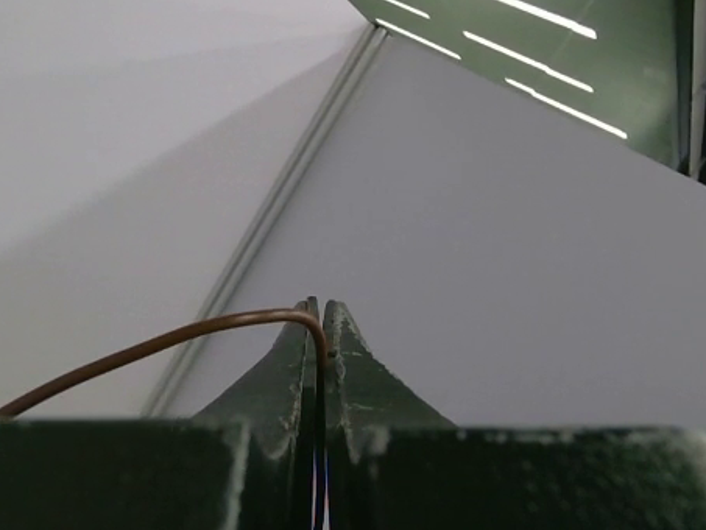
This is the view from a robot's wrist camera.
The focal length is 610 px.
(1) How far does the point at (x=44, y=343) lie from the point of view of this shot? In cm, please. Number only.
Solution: 82
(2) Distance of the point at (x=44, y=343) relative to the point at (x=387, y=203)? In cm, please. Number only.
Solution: 54
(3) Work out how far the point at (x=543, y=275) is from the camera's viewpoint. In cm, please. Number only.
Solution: 85
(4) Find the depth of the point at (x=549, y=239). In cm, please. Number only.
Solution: 85
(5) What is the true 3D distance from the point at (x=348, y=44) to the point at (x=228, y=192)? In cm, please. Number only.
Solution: 31
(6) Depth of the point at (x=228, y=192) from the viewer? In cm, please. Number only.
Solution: 95
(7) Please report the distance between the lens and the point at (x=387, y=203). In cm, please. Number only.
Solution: 96
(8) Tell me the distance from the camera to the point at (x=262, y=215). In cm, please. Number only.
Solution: 104
